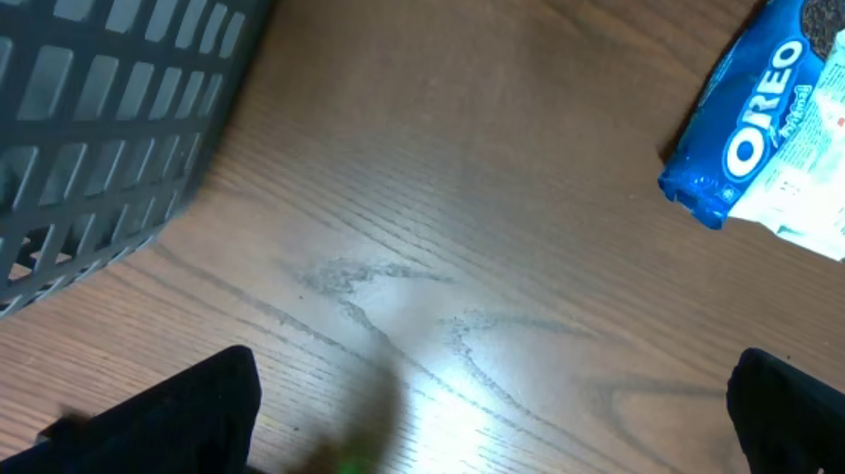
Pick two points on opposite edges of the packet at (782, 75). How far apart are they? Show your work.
True size ≈ 5.3 cm
Edge pixels: (736, 42), (810, 95)
Size in the image = √((810 − 736)² + (95 − 42)²) = 91 px
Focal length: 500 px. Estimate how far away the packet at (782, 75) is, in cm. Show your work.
Depth = focal length × true size ÷ size in the image = 500 × 5.3 ÷ 91 = 29.1 cm
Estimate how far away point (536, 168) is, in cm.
33.1
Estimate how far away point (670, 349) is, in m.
0.348
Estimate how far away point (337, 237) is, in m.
0.337
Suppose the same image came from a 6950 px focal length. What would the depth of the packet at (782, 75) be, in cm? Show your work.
Depth = focal length × true size ÷ size in the image = 6950 × 5.3 ÷ 91 = 404.8 cm
